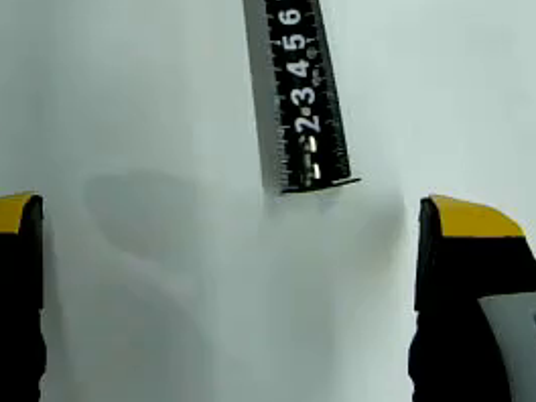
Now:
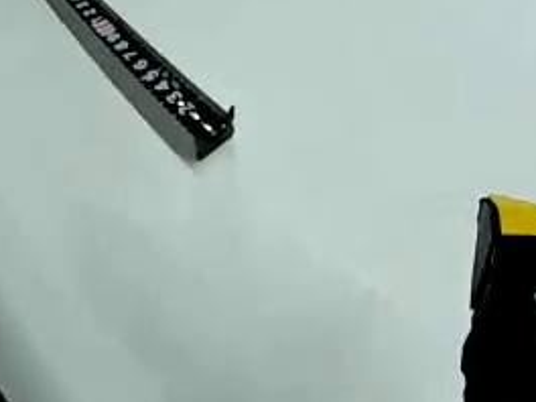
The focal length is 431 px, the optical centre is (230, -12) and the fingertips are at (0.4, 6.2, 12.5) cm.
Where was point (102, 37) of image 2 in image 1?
out of view
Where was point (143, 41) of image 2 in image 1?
out of view
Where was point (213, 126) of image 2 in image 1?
[322, 171]
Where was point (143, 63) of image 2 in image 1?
[293, 17]
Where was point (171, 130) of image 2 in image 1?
[269, 134]
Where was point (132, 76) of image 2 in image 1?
[268, 28]
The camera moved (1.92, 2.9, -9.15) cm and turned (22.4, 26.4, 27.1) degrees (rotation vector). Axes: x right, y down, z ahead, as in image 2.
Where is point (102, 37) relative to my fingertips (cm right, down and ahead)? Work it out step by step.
Same point in image 1: out of view, so can't triangulate
Depth by eye ≈ 24.5 cm
Right of the camera ≈ -7.5 cm
Down from the camera ≈ 2.9 cm
Offset = (right, down, depth) - fingertips = (-7.5, 2.9, 24.5) - (0.4, 6.2, 12.5) = (-7.9, -3.3, 12.0) cm
Would closing now pinch that exact spot? no
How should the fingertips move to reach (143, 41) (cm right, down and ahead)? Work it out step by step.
Same point in image 1: out of view, so can't triangulate
Depth by eye ≈ 23.9 cm
Right of the camera = (x - centre x) · depth / focal length = (143 - 230) · 23.9 / 431 = -4.8 cm
Down from the camera = (y - centre y) · depth / focal length = (41 - (-12)) · 23.9 / 431 = 2.9 cm
Offset = (right, down, depth) - fingertips = (-4.8, 2.9, 23.9) - (0.4, 6.2, 12.5) = (-5.2, -3.3, 11.4) cm
Would closing now pinch that exact spot? no
